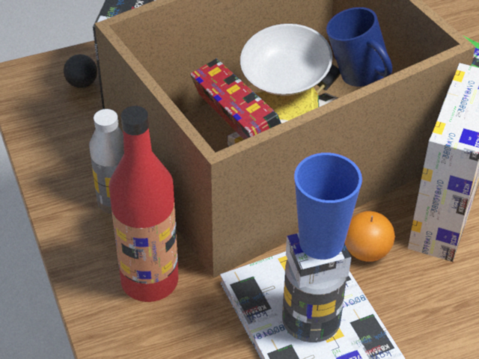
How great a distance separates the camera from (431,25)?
1438 millimetres

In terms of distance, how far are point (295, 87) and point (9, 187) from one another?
1149 millimetres

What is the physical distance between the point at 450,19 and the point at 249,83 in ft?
1.22

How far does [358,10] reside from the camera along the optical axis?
1.44 meters

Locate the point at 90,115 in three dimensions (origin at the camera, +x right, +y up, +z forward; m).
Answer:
(-0.224, 0.096, 1.619)

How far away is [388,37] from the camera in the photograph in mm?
1541

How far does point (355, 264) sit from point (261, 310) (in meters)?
0.15

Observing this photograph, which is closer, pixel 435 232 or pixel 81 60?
pixel 435 232

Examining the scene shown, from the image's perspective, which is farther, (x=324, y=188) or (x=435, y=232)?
(x=435, y=232)

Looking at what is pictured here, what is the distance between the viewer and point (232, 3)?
1.52 meters

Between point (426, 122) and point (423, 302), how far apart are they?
245 mm

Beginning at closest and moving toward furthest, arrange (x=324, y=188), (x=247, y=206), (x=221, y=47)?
(x=324, y=188) < (x=247, y=206) < (x=221, y=47)

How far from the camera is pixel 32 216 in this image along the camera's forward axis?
58.45 inches

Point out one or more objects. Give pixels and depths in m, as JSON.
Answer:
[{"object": "mug", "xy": [361, 51], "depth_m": 1.412}]

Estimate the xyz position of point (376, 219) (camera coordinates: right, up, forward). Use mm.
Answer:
(179, -52, 1405)

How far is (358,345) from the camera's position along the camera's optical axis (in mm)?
1326

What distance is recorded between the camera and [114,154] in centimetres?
140.5

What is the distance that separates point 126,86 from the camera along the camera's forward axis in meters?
1.41
